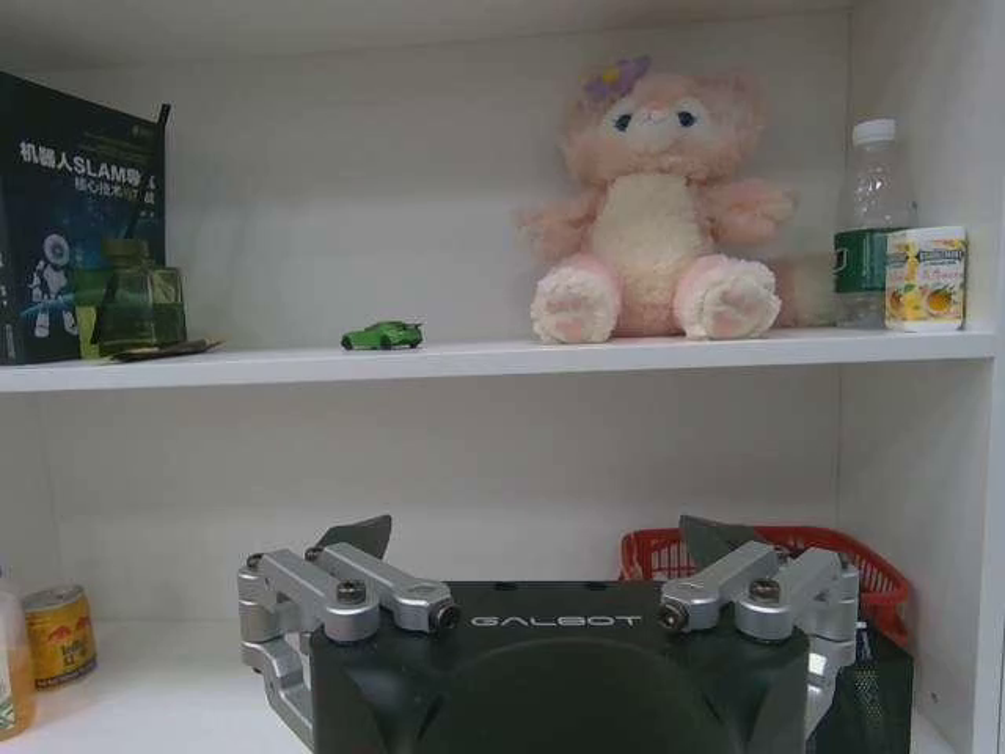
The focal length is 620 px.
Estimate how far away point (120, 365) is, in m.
0.50
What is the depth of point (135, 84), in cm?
69.4
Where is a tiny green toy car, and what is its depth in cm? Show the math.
Position in the image: (380, 335)
Opposite edges: (342, 337), (421, 334)
Size in the image = sqrt((421 - 342)^2 + (337 - 334)^2) = 79 px
True size ≈ 7.5 cm
Depth = focal length * true size / size in the image = 620 * 7.5 / 79 = 58.9 cm
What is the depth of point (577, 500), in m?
0.72
